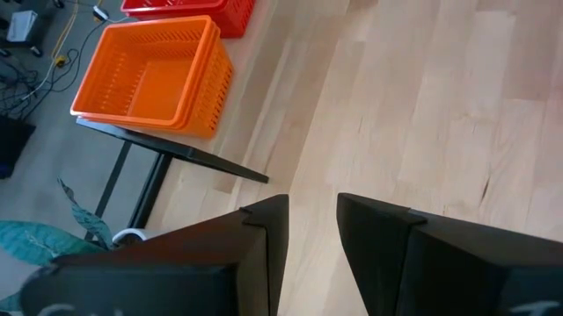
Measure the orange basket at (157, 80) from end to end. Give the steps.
True size ≈ 15.3 cm
Edges: (93, 59), (230, 81)
Apparent size = √((230 - 93)² + (81 - 59)²) = 139 px
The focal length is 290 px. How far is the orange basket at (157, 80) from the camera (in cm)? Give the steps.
Depth = focal length × true size / apparent size = 290 × 15.3 / 139 = 31.9 cm
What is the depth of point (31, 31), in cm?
193.7
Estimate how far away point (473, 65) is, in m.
0.392
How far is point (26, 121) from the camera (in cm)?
180.2
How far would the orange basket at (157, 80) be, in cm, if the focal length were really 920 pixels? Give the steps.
Depth = focal length × true size / apparent size = 920 × 15.3 / 139 = 101.3 cm
